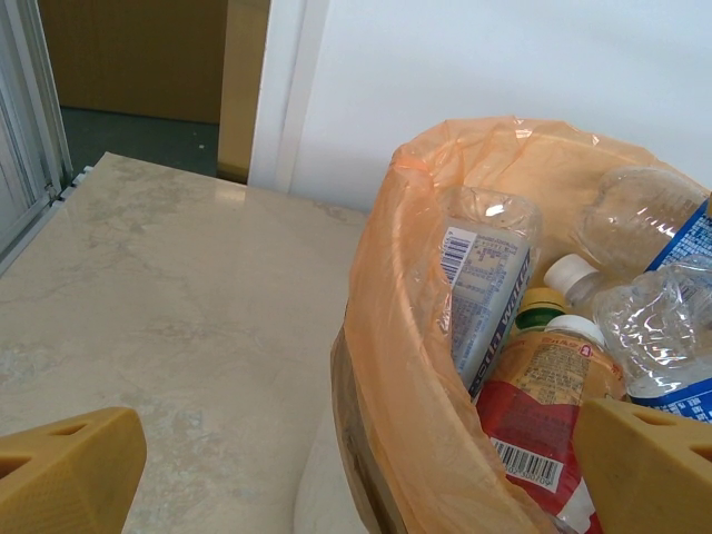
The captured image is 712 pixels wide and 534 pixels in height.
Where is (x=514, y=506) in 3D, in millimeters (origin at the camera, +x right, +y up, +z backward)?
(37, -55, -97)

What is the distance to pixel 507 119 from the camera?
23.1cm

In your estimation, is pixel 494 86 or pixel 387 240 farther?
pixel 494 86

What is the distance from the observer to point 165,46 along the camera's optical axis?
1780 mm

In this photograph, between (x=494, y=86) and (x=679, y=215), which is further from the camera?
(x=494, y=86)

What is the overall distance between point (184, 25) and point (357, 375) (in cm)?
197.5

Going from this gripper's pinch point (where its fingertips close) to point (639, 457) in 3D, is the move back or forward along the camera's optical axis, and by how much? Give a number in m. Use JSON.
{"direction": "back", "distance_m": 0.020}

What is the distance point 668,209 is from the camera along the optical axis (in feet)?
0.800

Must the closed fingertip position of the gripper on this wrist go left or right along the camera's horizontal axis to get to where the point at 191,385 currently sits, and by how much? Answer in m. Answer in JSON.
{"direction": "left", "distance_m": 0.148}

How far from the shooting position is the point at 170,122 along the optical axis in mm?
2031

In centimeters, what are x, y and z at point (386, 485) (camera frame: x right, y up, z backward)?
(1.1, -7.1, -13.9)

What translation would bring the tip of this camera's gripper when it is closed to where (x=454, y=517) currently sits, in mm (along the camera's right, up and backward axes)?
(25, -28, -12)

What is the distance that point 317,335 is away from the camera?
47.7 cm

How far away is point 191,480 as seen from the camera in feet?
1.135

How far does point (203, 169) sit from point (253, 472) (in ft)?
5.509

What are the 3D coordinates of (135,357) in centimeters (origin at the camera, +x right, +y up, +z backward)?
(-20.2, -8.7, -40.3)

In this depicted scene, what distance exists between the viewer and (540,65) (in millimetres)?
513

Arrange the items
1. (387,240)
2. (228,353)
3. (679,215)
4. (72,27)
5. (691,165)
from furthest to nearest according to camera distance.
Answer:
(72,27) > (691,165) > (228,353) > (679,215) > (387,240)

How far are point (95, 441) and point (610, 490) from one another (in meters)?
0.097

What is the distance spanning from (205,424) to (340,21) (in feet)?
1.482

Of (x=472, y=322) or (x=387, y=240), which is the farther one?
(x=472, y=322)

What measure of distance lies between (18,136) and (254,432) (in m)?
0.421

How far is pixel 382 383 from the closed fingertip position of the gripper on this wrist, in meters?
0.035

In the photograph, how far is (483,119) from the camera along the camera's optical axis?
0.217 m

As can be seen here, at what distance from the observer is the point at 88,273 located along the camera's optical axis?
1.481ft

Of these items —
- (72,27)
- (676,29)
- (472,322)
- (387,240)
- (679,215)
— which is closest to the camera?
(387,240)

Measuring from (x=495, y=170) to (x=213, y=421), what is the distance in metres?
0.312
